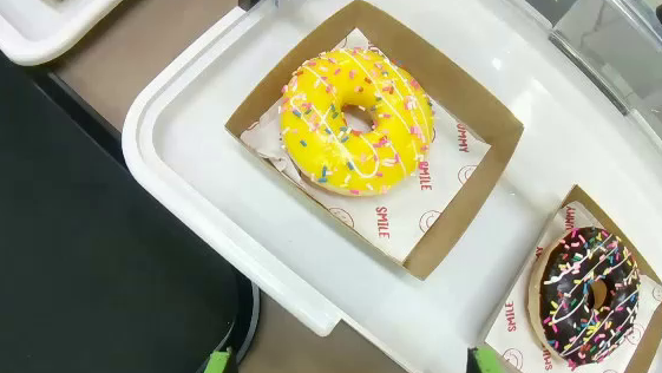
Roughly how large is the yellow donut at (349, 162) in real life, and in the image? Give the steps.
Actual size: about 8.8 cm
Edges: (310, 60), (399, 181)
Size in the image = sqrt((399 - 310)^2 + (181 - 60)^2) = 150 px
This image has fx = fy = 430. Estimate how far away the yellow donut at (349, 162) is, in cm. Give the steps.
Depth = focal length * actual size / size in the image = 430 * 8.8 / 150 = 25.2 cm
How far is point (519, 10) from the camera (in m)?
0.297
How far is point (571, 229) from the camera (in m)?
0.253
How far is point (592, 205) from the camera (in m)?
0.257
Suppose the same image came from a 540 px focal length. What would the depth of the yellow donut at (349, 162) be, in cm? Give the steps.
Depth = focal length * actual size / size in the image = 540 * 8.8 / 150 = 31.7 cm
